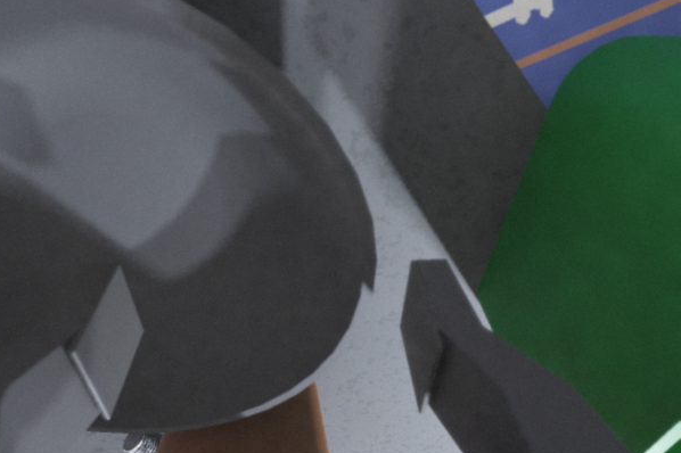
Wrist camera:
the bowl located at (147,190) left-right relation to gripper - Left.
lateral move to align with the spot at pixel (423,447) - 7 cm right.
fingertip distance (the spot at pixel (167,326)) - 7 cm.
